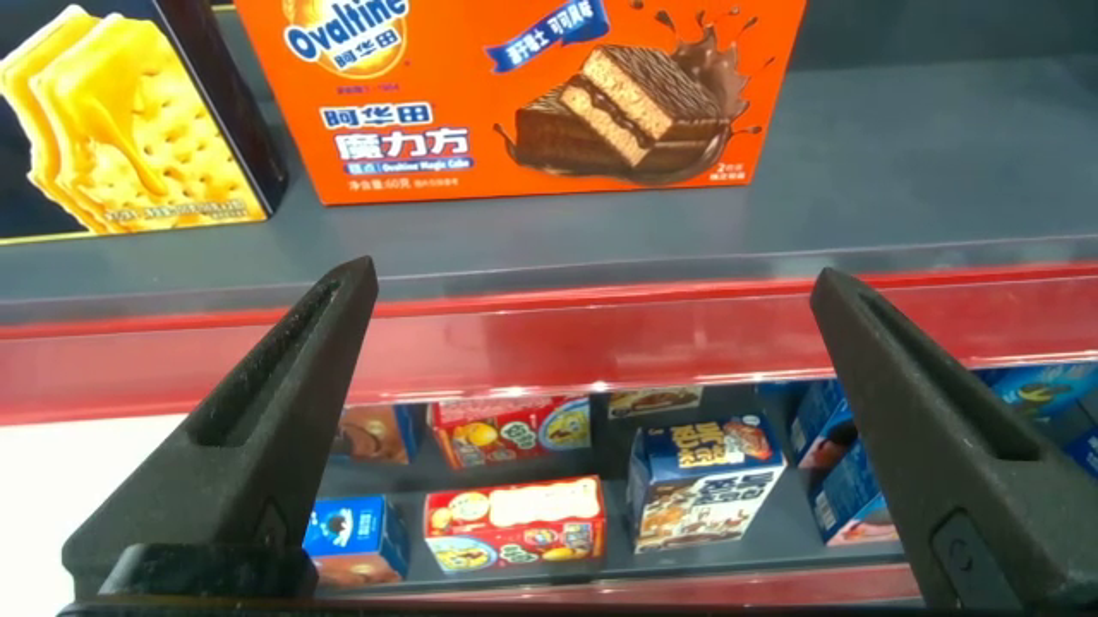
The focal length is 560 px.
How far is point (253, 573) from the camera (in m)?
0.070
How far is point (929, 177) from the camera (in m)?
0.238
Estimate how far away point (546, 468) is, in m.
0.581
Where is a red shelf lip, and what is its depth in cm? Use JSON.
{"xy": [549, 343], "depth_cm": 20.5}
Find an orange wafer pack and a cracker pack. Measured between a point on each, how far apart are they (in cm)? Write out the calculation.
Orange wafer pack: at (513, 95), depth ≈ 19.7 cm
Cracker pack: at (120, 119), depth ≈ 18.9 cm
Difference in the image plane ≈ 13.3 cm
Depth difference = 19.7 - 18.9 = 0.8 cm
Total distance = √(difference in the image plane² + depth difference²) = √(13.3² + 0.8²) = 13.3 cm
